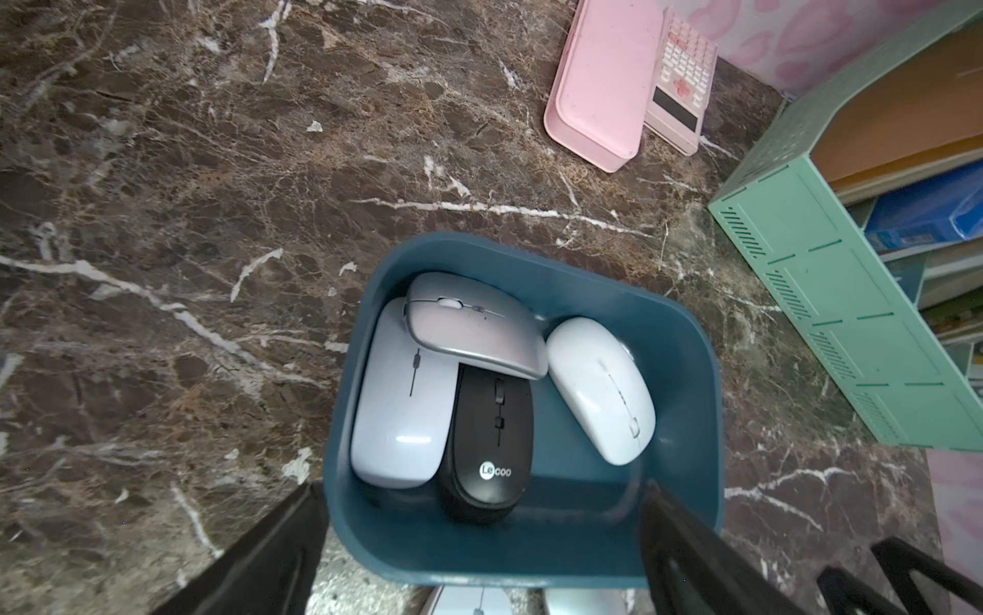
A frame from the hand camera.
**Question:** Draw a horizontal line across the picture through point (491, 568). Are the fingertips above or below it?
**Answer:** above

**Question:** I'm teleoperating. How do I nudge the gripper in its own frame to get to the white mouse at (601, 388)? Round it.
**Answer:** right: 9 cm, then down: 7 cm, then forward: 13 cm

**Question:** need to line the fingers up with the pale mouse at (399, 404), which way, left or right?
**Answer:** left

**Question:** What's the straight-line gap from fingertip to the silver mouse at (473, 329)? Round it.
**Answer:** 12 cm

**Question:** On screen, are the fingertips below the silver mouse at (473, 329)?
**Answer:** yes

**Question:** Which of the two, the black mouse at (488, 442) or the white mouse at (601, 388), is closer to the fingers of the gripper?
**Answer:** the black mouse

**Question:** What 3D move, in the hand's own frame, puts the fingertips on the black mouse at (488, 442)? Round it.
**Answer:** right: 1 cm, then down: 8 cm, then forward: 9 cm

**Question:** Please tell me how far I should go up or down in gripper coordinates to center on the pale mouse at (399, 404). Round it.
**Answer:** down: 5 cm

